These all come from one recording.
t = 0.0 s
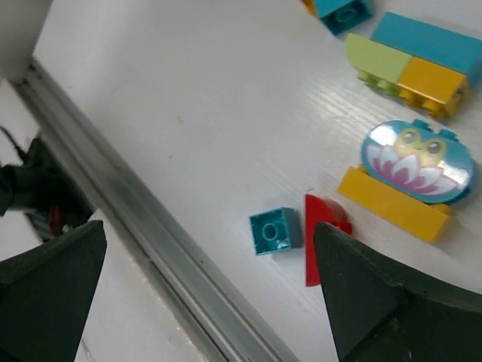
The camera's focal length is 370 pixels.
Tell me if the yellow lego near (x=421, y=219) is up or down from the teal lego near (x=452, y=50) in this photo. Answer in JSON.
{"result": "down"}
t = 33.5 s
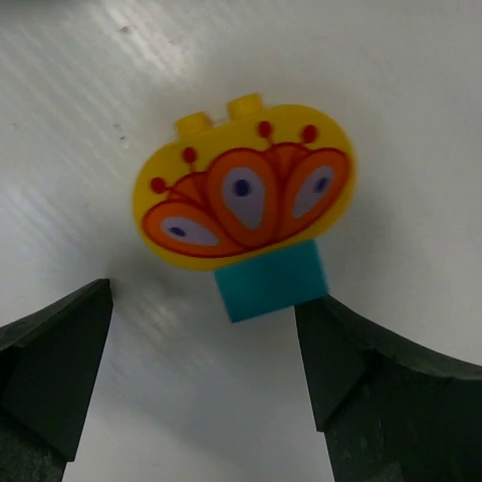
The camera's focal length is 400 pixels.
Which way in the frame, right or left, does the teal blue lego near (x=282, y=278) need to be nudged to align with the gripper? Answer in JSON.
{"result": "left"}
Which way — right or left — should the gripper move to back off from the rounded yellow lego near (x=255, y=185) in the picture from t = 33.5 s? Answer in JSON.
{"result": "left"}
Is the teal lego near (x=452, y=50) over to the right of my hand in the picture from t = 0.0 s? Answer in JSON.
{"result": true}
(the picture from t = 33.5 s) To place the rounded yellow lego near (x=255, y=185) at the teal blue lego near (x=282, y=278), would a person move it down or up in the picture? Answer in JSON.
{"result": "down"}
